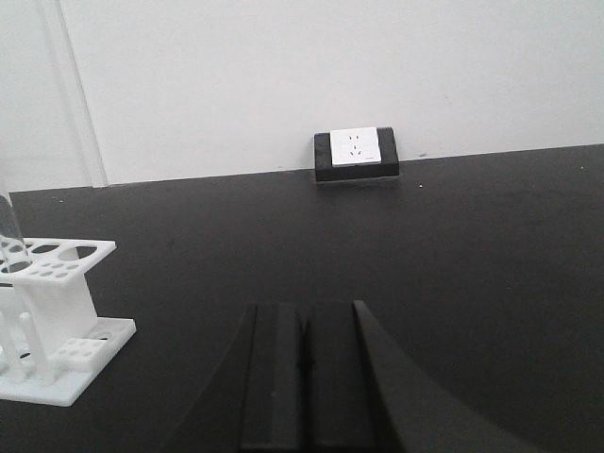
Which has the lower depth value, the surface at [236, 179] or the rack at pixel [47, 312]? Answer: The rack at pixel [47, 312]
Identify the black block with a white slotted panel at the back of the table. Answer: It is an electrical outlet box.
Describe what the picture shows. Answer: A black tabletop against a pale wall, with a white rack with round holes holding a clear tube at the left, a black box with a white socket panel at the back, and dark gripper fingers at the bottom edge.
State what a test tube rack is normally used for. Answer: It is used to hold test tubes upright.
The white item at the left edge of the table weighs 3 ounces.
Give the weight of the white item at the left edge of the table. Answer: It weighs 3 ounces.
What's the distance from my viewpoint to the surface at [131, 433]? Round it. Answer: 0.33 m
